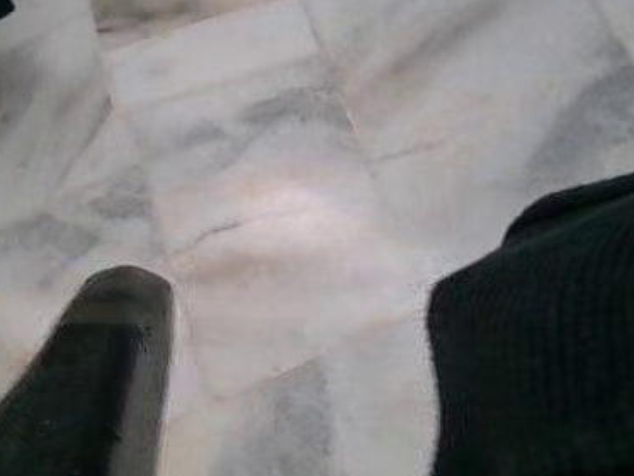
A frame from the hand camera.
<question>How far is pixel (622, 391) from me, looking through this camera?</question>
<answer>The depth is 6.5 cm.</answer>
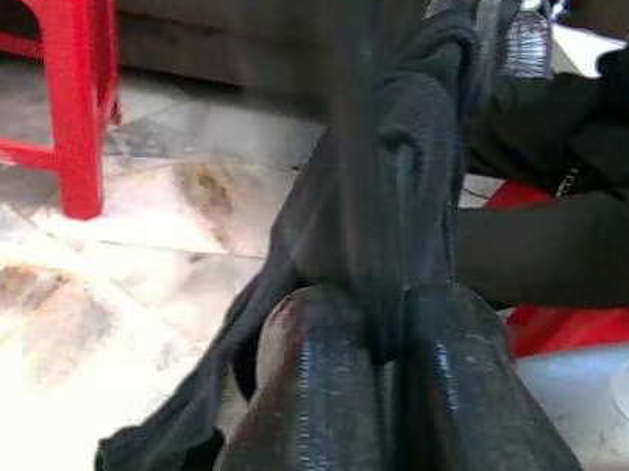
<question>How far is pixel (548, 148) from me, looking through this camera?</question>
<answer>The depth is 76.2 cm.</answer>
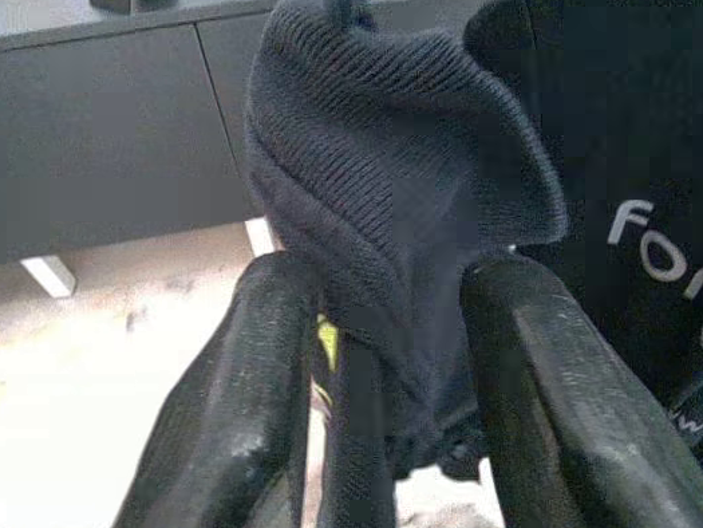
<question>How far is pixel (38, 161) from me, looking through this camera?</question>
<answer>The depth is 61.2 cm.</answer>
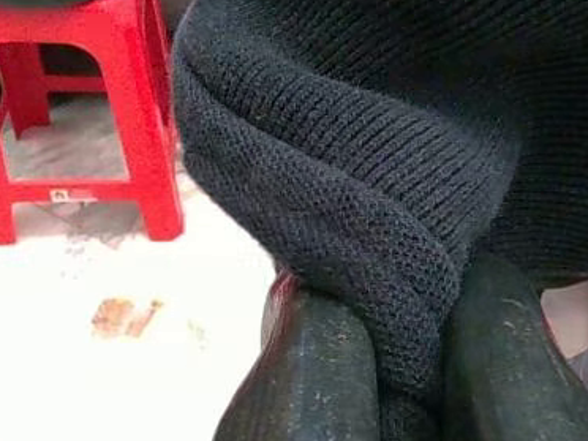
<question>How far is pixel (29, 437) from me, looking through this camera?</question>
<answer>The depth is 85.9 cm.</answer>
